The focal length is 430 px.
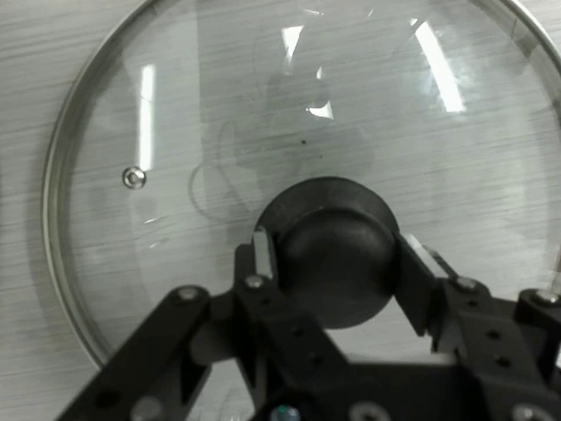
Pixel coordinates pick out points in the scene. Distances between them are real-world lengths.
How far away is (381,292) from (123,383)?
0.332 ft

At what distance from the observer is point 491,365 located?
0.09 metres

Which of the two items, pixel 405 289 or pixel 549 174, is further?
pixel 549 174

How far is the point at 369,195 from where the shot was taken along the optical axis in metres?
0.17

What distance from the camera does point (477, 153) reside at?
0.679 feet

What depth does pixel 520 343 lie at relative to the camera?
0.10 m

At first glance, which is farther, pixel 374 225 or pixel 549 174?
pixel 549 174

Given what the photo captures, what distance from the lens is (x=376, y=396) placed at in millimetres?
77

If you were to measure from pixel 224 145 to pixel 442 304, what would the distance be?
0.12 m

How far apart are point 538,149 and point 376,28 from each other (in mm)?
94

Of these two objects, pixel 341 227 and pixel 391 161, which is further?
pixel 391 161

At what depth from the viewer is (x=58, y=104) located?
199 millimetres

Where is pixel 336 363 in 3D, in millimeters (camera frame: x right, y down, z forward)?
(11, 31, 88)

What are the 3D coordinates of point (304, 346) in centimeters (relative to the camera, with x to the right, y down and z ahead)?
(0.5, 2.9, 9.3)

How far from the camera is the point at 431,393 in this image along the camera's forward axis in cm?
9.0

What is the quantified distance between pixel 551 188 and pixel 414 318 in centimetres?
11.4

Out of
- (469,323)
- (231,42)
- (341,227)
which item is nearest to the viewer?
(469,323)

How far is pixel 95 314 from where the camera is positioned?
0.22 metres

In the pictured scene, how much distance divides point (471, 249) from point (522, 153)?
51 mm

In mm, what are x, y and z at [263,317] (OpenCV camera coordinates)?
(-4, 26, 104)

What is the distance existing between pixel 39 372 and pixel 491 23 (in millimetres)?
288

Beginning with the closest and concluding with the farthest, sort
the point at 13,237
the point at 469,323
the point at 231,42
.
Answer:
the point at 469,323, the point at 231,42, the point at 13,237

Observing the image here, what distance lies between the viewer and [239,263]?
142 mm
